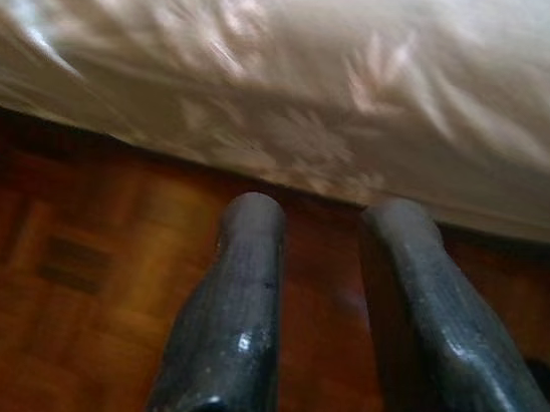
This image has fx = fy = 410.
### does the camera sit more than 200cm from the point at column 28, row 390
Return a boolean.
false

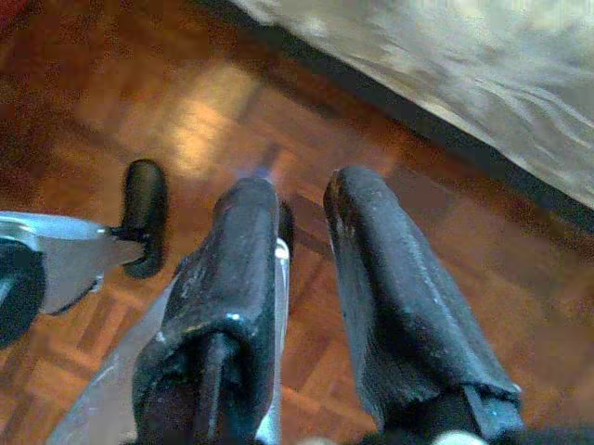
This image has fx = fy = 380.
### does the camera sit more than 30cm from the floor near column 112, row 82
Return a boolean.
true

